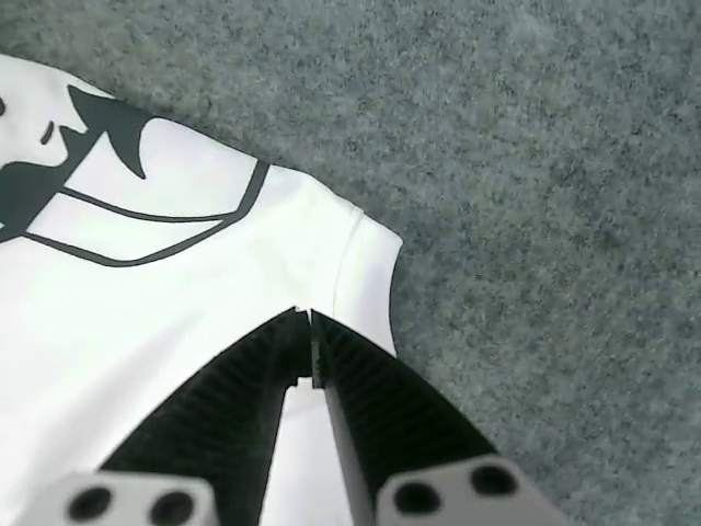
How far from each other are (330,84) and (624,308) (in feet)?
0.477

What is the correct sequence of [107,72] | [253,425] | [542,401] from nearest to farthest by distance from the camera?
[253,425], [107,72], [542,401]

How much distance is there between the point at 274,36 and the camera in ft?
0.582

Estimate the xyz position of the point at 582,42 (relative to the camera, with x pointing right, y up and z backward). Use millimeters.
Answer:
(88, 79, -185)

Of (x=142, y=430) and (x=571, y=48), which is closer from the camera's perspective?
(x=142, y=430)

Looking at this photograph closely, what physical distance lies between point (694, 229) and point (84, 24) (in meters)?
0.240

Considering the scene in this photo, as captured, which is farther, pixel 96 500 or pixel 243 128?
pixel 243 128

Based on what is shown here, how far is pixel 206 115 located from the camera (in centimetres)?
17.9

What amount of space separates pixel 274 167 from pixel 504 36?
0.318 ft

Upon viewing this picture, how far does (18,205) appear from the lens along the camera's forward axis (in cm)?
17.3

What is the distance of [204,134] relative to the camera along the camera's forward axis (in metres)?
0.180

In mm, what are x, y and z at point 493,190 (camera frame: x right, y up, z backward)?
(57, 25, -190)

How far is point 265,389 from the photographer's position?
0.102m

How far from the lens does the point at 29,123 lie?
0.174 meters

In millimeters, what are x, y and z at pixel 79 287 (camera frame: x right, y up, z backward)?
(-92, -11, -174)

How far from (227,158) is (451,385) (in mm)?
123

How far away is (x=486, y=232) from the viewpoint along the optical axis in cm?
19.2

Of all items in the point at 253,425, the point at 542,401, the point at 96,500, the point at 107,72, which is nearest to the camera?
the point at 96,500

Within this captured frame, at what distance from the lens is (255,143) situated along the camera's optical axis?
0.181 metres

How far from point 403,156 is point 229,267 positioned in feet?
0.249

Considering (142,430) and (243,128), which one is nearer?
(142,430)

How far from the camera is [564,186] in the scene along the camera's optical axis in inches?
7.56

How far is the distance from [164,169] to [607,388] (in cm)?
19.2
